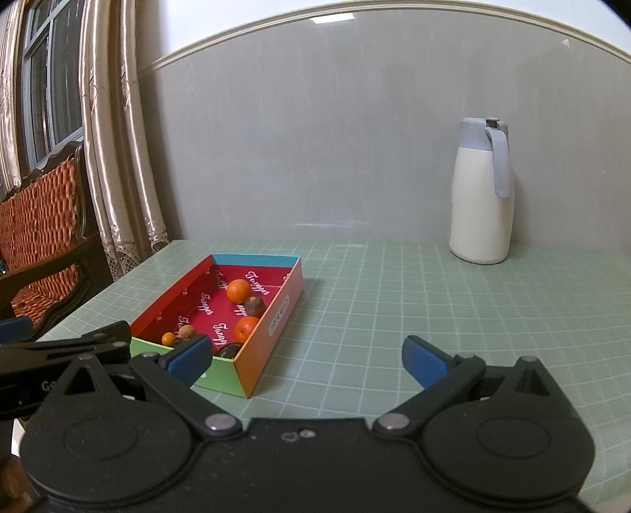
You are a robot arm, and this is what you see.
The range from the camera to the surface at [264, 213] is twenty-nine inches.
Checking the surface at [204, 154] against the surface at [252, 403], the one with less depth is the surface at [252, 403].
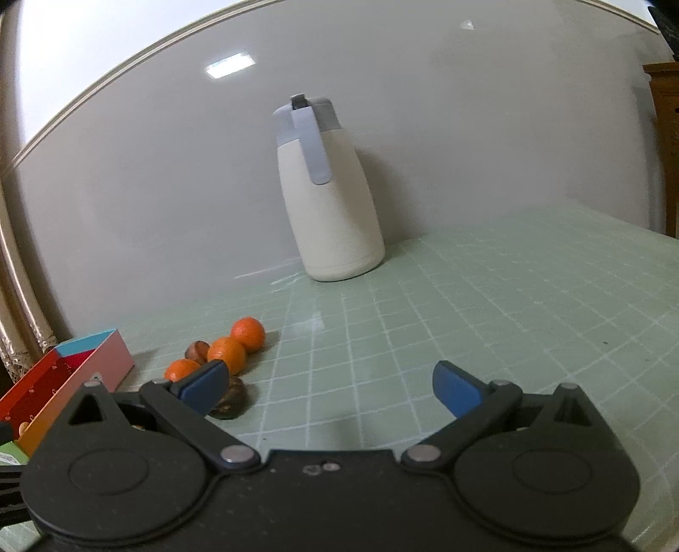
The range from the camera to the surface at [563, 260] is twelve inches.
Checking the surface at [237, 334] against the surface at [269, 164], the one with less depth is the surface at [237, 334].
